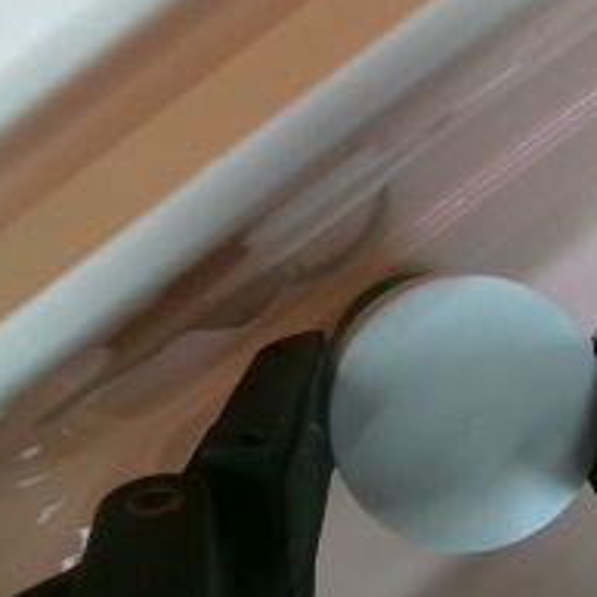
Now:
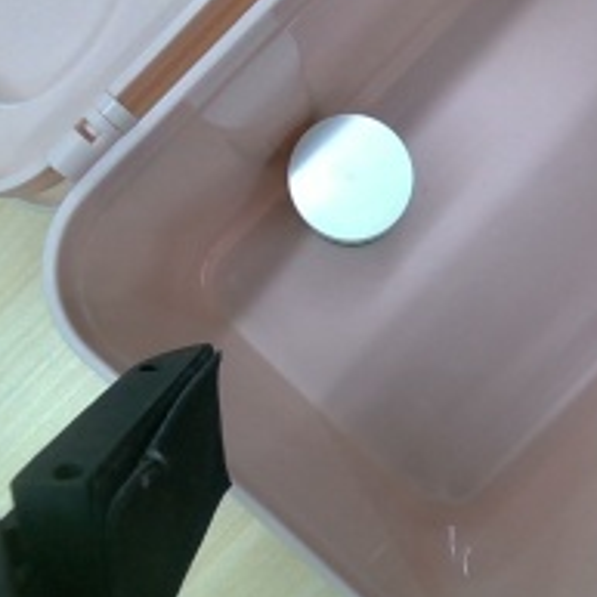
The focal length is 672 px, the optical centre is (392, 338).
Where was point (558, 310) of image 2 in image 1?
out of view
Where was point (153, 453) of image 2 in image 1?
on the gripper
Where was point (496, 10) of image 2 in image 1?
out of view
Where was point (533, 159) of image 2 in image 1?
out of view
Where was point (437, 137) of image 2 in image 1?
[576, 279]
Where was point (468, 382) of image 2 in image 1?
out of view
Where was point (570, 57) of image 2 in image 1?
out of view
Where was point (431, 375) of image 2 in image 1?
out of view
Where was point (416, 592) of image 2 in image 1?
out of view
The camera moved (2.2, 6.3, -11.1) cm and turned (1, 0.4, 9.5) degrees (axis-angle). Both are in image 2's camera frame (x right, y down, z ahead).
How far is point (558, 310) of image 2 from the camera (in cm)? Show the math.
In image 1: out of view, so can't triangulate
Estimated depth ≈ 27.8 cm
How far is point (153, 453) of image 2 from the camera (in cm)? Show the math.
In image 1: it moves with the camera, so can't triangulate
Estimated depth ≈ 7.5 cm
